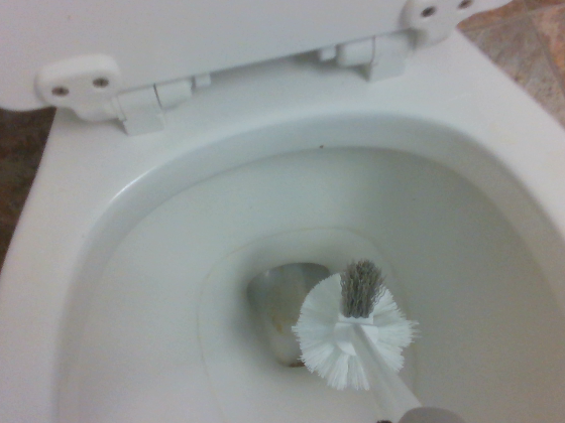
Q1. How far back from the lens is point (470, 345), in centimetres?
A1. 42.7 cm

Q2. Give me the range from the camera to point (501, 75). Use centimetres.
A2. 36.2 cm

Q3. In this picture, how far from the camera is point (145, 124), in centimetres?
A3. 32.3 cm

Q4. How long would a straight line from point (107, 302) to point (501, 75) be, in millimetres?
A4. 270 mm

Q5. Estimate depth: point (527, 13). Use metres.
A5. 0.844 m

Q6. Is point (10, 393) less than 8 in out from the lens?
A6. no

